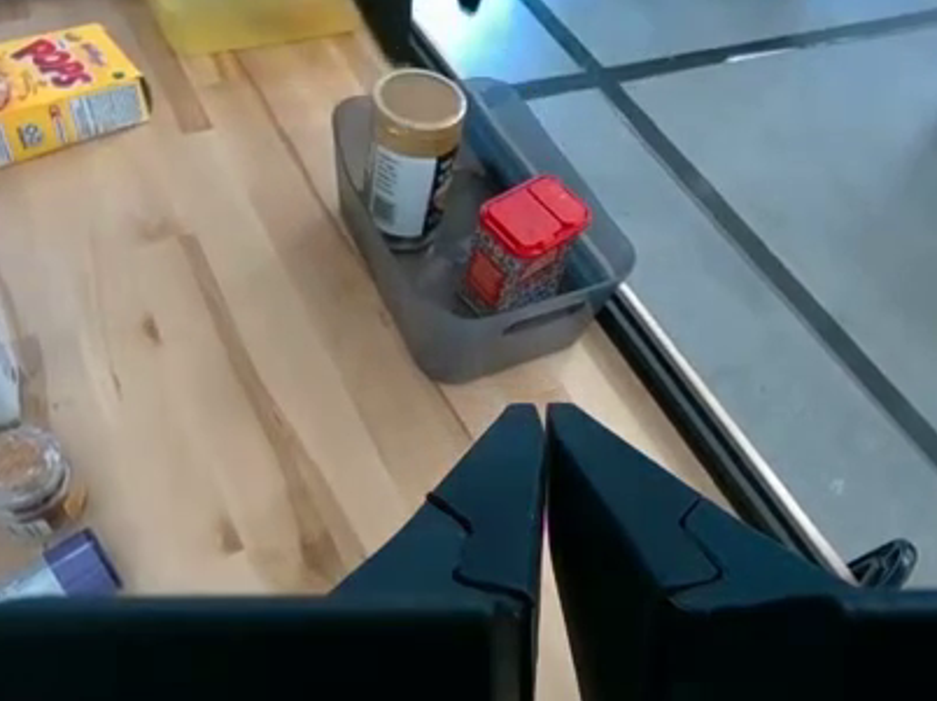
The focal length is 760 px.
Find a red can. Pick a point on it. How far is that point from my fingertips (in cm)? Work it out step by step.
Where the fingertips would meet: at (558, 447), depth: about 10.9 cm
Red can: at (532, 217), depth: about 46.6 cm
Forward = object depth - fingertip depth = 46.6 - 10.9 = 35.7 cm
Right of the fingertips: about 1.9 cm
Down from the fingertips: about -8.0 cm
Total distance = sqrt(forward^2 + right^2 + down^2) = sqrt(35.7^2 + 1.9^2 + (-8.0)^2) = 36.6 cm
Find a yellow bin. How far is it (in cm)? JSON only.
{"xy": [222, 15], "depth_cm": 60.3}
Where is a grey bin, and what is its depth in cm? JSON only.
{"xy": [467, 345], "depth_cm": 44.8}
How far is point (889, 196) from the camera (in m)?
2.173
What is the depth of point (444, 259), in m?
0.543
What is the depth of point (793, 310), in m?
1.820
